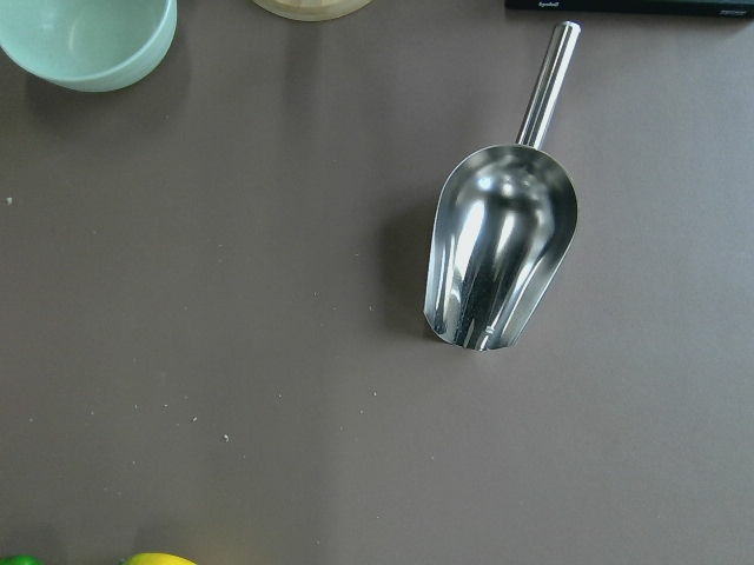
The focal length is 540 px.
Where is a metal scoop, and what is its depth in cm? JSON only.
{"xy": [501, 252], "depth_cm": 39.4}
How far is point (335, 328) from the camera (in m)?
0.409
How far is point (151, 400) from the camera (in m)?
0.404
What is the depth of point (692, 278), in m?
0.409
